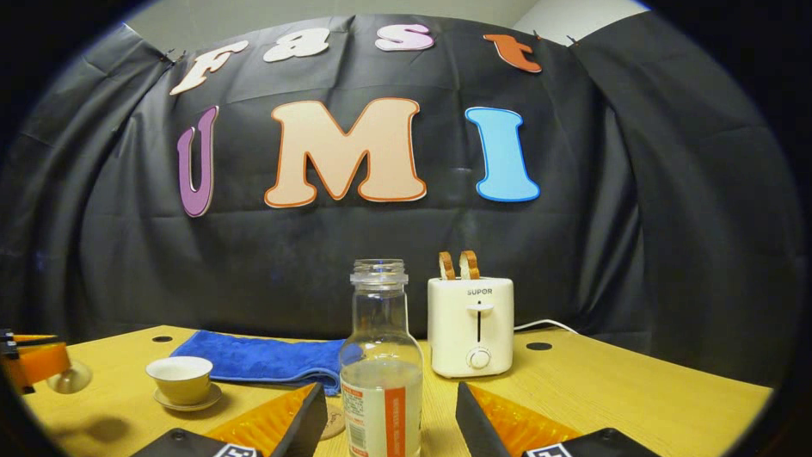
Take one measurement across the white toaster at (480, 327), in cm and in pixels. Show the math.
True size ≈ 14.0 cm
Edges: (427, 327), (513, 327)
Apparent size = 513 - 427 = 86 px
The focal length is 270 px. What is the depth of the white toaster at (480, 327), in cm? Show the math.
Depth = focal length × true size / apparent size = 270 × 14.0 / 86 = 44.0 cm
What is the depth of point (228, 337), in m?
0.514
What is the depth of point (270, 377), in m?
0.376
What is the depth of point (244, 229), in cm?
63.6
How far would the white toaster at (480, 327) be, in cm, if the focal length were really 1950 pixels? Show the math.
Depth = focal length × true size / apparent size = 1950 × 14.0 / 86 = 317.4 cm
